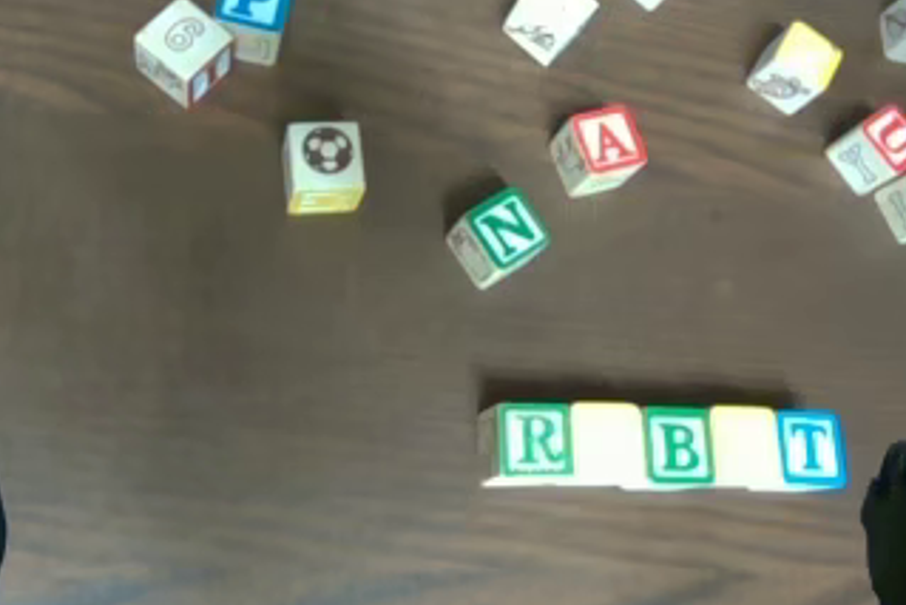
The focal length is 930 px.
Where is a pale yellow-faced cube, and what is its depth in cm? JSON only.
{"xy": [796, 69], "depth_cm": 46.3}
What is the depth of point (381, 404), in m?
0.38
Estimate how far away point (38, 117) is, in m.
0.40
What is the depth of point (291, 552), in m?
0.35
